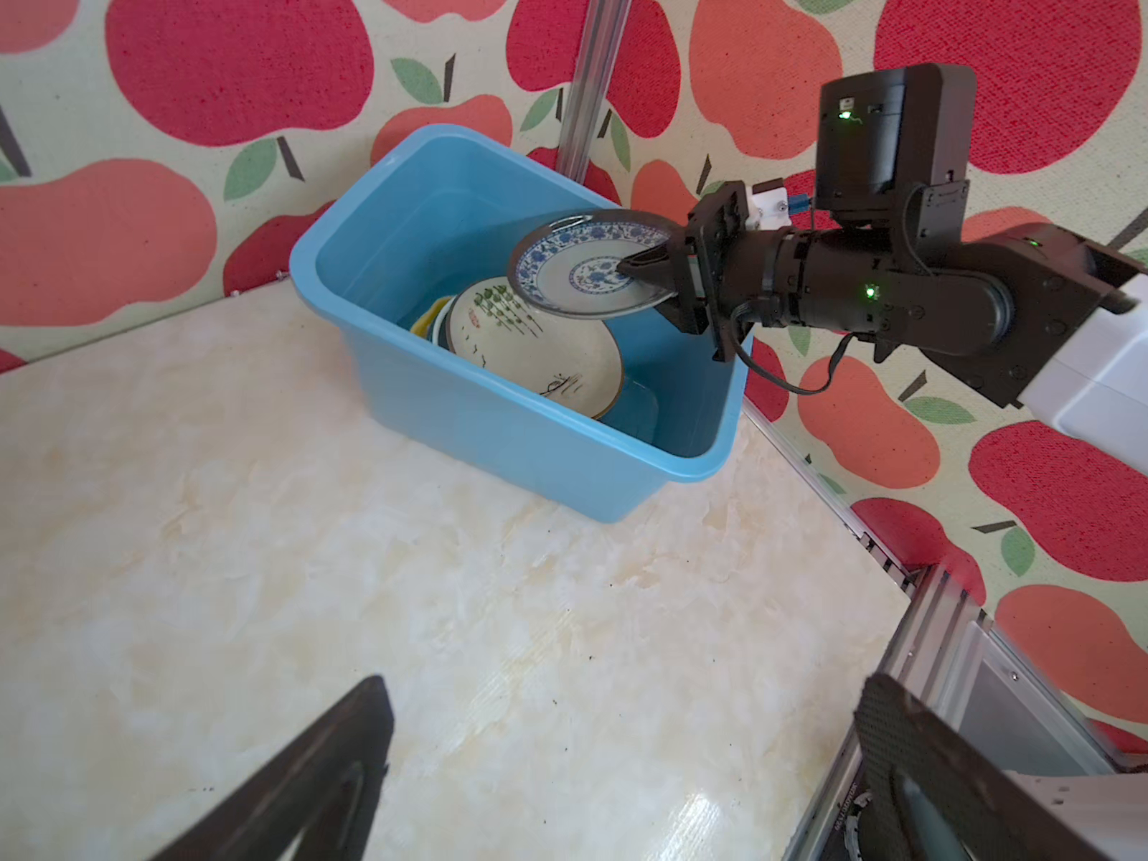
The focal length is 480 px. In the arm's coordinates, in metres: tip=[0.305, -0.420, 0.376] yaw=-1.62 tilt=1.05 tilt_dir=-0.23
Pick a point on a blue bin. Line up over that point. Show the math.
Blue bin: pixel (517, 439)
Where the gripper would land: (488, 734)
Error right in the image ≈ -0.010 m, after correcting for the viewing angle (in raw pixels, the point is right of the landing spot)
Error up in the image ≈ 0.192 m
Image right, in the arm's axes = (cos(yaw), sin(yaw)) = (cos(-1.62), sin(-1.62)) = (-0.049, -0.999)
Image up, in the arm's axes = (-sin(yaw), cos(yaw)) = (0.999, -0.049)
Move = error right × image right + error up × image up = -0.010 × (-0.049, -0.999) + 0.192 × (0.999, -0.049) = (0.192, 0.001) m
Goal = tip + move = (0.305, -0.420) + (0.192, 0.001) = (0.497, -0.419) m
Distance to move = √(0.192² + 0.001²) = 0.192 m
Lined up to begin with (within 0.02 m)? 0.192 ≥ 0.02, so no
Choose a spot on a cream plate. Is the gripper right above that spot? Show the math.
Cream plate: pixel (546, 356)
Where the gripper would land: (488, 734)
Error right in the image ≈ 0.011 m
Error up in the image ≈ 0.311 m
Image right, in the arm's axes = (cos(yaw), sin(yaw)) = (cos(-1.62), sin(-1.62)) = (-0.049, -0.999)
Image up, in the arm's axes = (-sin(yaw), cos(yaw)) = (0.999, -0.049)
Move = error right × image right + error up × image up = 0.011 × (-0.049, -0.999) + 0.311 × (0.999, -0.049) = (0.310, -0.026) m
Goal = tip + move = (0.305, -0.420) + (0.310, -0.026) = (0.615, -0.446) m
Distance to move = √(0.310² + (-0.026)²) = 0.311 m
Lined up (within 0.02 m)? 0.311 ≥ 0.02, so no
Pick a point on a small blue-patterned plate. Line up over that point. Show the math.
Small blue-patterned plate: pixel (575, 267)
Where the gripper would land: (488, 734)
Error right in the image ≈ 0.017 m
Error up in the image ≈ 0.315 m
Image right, in the arm's axes = (cos(yaw), sin(yaw)) = (cos(-1.62), sin(-1.62)) = (-0.049, -0.999)
Image up, in the arm's axes = (-sin(yaw), cos(yaw)) = (0.999, -0.049)
Move = error right × image right + error up × image up = 0.017 × (-0.049, -0.999) + 0.315 × (0.999, -0.049) = (0.314, -0.032) m
Goal = tip + move = (0.305, -0.420) + (0.314, -0.032) = (0.619, -0.452) m
Distance to move = √(0.314² + (-0.032)²) = 0.316 m
Lined up to begin with (within 0.02 m)? 0.316 ≥ 0.02, so no
